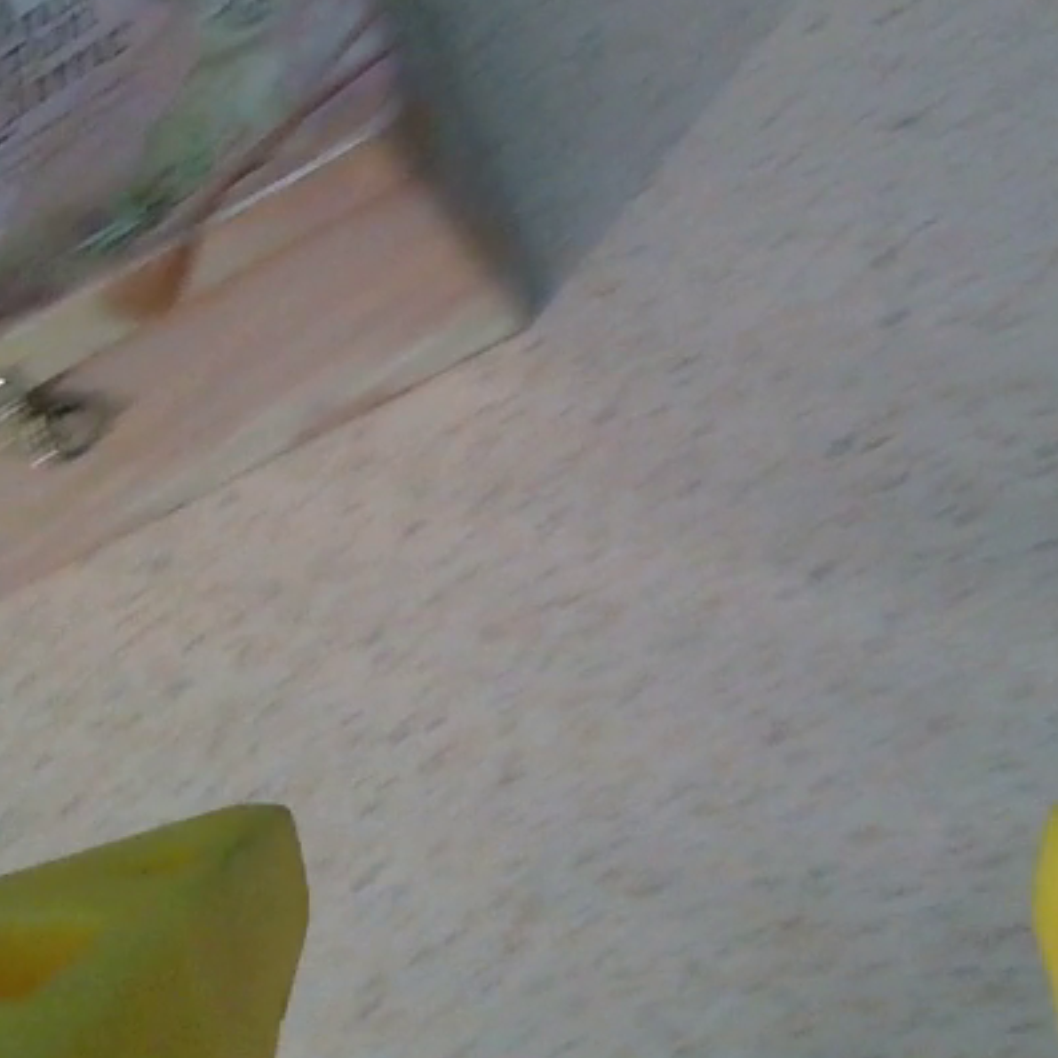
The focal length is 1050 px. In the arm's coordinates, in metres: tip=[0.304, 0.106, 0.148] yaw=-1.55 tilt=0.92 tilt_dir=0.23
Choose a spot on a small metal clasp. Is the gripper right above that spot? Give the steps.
Small metal clasp: at (6, 414)
Spot straight below the gripper: (847, 907)
Gap right in the image ~ -0.180 m
Gap up in the image ~ 0.109 m
Image right, in the arm's axes = (cos(yaw), sin(yaw)) = (cos(-1.55), sin(-1.55)) = (0.021, -1.000)
Image up, in the arm's axes = (-sin(yaw), cos(yaw)) = (1.000, 0.021)
Move = gap right * image right + gap up * image up = -0.180 * (0.021, -1.000) + 0.109 * (1.000, 0.021) = (0.105, 0.182) m
Goal = tip + move = (0.304, 0.106) + (0.105, 0.182) = (0.409, 0.288) m
Distance to move = sqrt(0.105**2 + 0.182**2) = 0.210 m
Lined up (within 0.02 m)? 0.210 >= 0.02, so no
